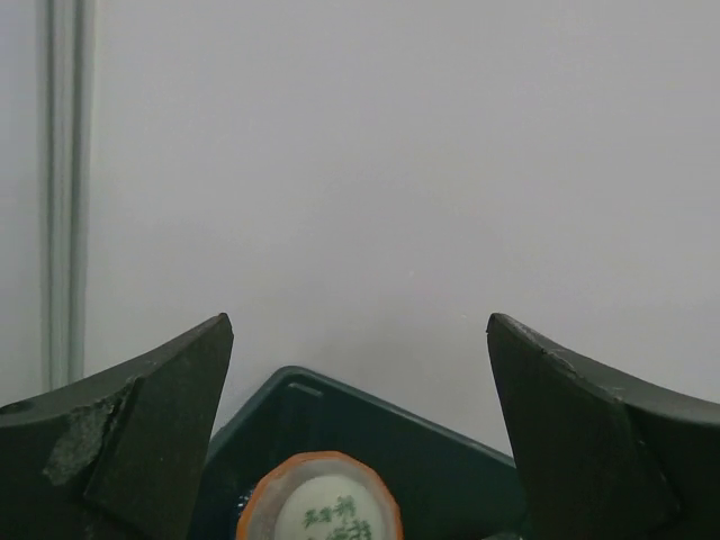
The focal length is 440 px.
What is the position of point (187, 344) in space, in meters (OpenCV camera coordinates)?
(-0.047, 0.019, 0.115)

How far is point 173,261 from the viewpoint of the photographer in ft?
1.479

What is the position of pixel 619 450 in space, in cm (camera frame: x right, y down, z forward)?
(4.3, 3.0, 7.3)

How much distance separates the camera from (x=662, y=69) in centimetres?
28.6

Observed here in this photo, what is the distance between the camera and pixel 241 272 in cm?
43.1

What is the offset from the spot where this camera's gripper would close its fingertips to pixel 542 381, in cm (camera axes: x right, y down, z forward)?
(4.4, 0.8, -4.6)

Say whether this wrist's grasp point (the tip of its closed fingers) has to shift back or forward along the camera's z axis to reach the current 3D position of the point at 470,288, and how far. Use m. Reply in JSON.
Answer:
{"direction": "forward", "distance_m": 0.220}

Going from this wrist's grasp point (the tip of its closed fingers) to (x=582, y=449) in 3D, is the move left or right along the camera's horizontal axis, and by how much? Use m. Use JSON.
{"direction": "right", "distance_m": 0.045}

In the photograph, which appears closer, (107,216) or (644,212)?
(644,212)

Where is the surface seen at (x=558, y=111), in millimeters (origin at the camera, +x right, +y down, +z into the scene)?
(138, -115, 310)

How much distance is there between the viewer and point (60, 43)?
374 mm

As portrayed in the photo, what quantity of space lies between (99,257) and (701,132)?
554 mm

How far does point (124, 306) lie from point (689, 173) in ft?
1.772

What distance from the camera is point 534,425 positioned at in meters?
0.109

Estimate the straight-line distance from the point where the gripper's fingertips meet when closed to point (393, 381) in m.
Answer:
0.286

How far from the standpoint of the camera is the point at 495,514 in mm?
415

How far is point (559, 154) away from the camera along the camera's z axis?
1.042 feet

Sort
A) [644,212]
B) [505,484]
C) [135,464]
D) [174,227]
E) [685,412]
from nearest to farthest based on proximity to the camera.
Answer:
[685,412] → [135,464] → [644,212] → [505,484] → [174,227]

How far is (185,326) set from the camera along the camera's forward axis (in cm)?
47.4

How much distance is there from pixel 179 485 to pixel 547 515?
8.9cm

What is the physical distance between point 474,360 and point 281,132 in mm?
259

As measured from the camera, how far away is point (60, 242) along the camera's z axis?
1.515ft

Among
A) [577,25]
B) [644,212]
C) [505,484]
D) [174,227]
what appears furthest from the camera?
[174,227]

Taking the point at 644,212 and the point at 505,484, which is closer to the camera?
the point at 644,212

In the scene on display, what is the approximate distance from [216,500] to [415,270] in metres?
0.248

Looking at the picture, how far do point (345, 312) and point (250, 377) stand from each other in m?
0.142

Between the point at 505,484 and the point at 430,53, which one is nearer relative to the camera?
the point at 430,53
